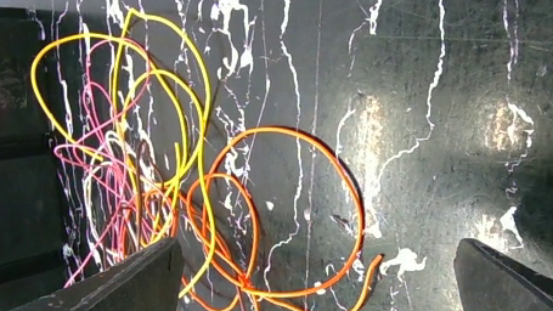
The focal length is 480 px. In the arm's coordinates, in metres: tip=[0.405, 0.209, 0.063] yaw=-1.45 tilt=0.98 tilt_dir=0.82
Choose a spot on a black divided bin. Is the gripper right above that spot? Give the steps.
Black divided bin: at (9, 241)
Going straight down, the gripper lands at: (408, 218)
Error right in the image: about -0.410 m
Error up in the image: about -0.083 m
Image right, in the arm's axes = (cos(yaw), sin(yaw)) = (cos(-1.45), sin(-1.45)) = (0.121, -0.993)
Image up, in the arm's axes = (-sin(yaw), cos(yaw)) = (0.993, 0.121)
Move = error right * image right + error up * image up = -0.410 * (0.121, -0.993) + (-0.083) * (0.993, 0.121) = (-0.132, 0.397) m
Target = tip + move = (0.405, 0.209) + (-0.132, 0.397) = (0.273, 0.606) m
Distance to move = sqrt((-0.132)^2 + 0.397^2) = 0.418 m
Lined up (within 0.02 m)? 0.418 >= 0.02, so no
